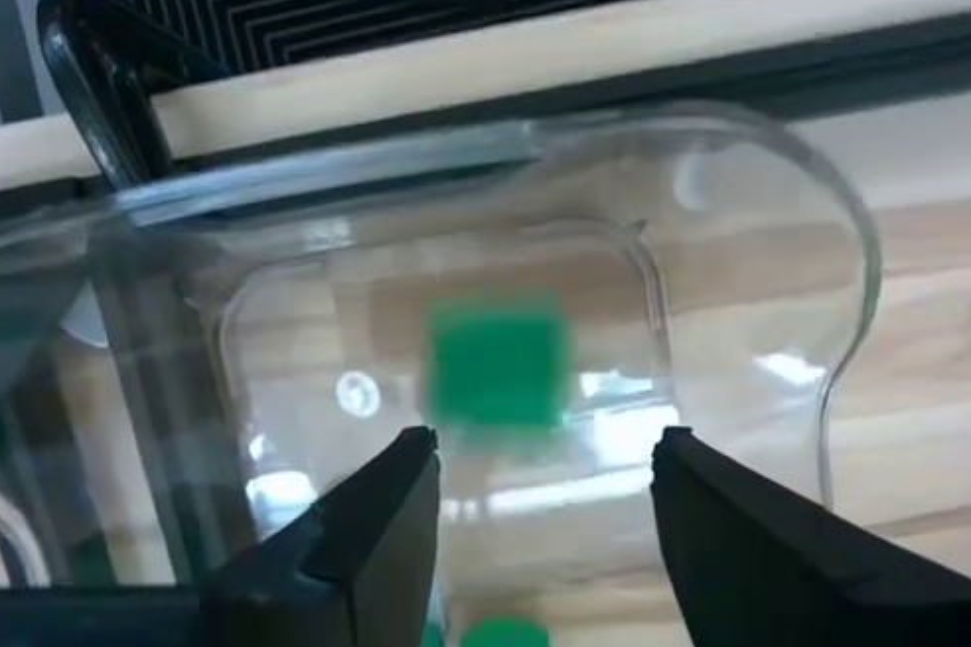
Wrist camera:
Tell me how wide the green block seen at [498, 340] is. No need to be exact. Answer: 0.05 m
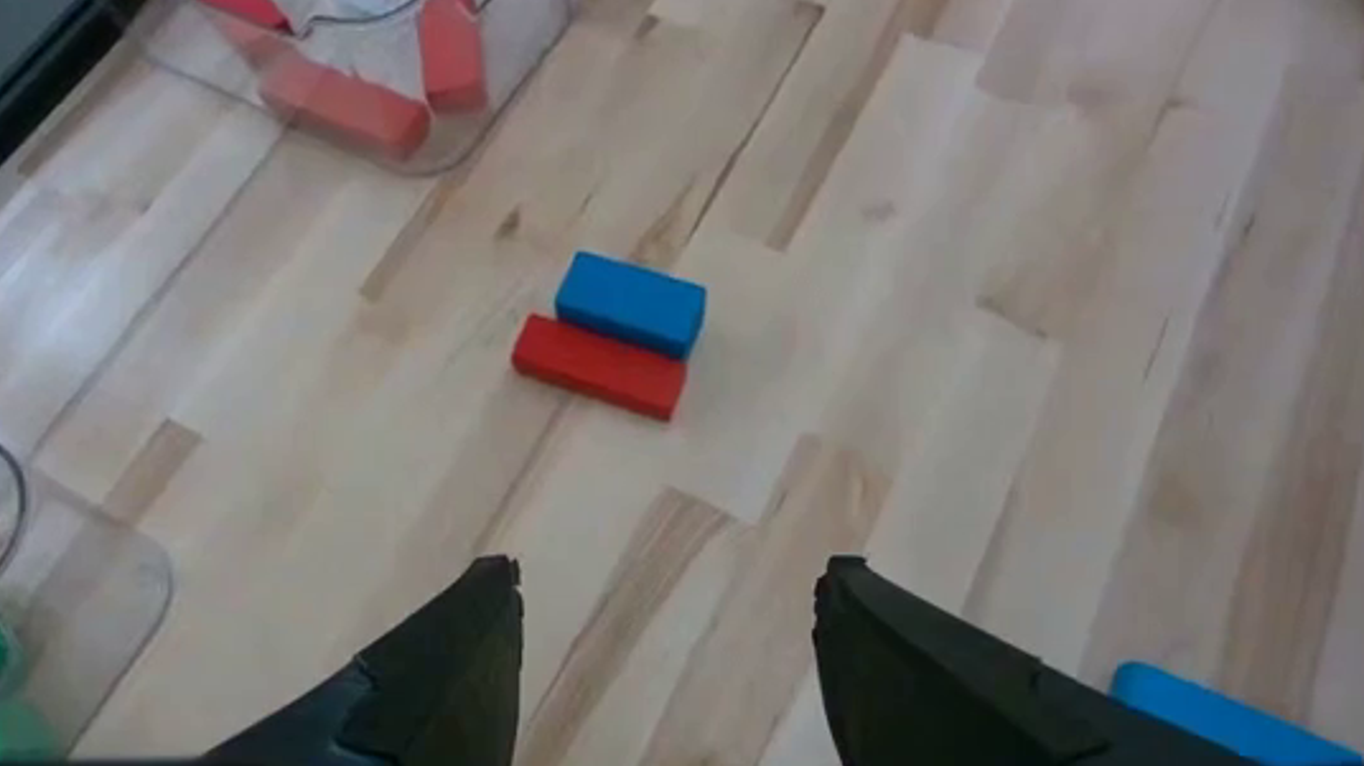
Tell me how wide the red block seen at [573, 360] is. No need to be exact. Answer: 0.03 m
